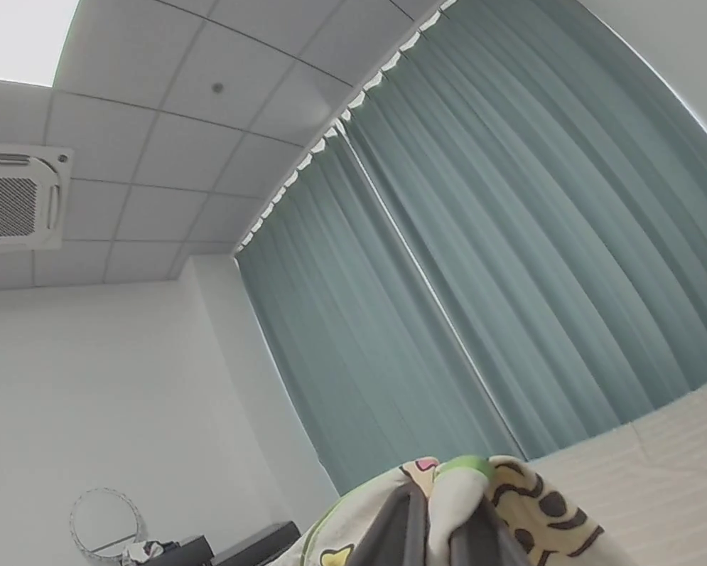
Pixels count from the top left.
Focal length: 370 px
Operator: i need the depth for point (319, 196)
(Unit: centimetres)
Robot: 274.6 centimetres.
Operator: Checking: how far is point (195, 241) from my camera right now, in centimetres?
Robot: 317.3 centimetres.
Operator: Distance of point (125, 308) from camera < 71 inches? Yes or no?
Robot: No.
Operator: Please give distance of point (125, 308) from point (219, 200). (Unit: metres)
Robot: 1.267 metres.
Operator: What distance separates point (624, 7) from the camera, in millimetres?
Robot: 1002 millimetres.
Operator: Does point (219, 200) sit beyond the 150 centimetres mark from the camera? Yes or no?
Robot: Yes.
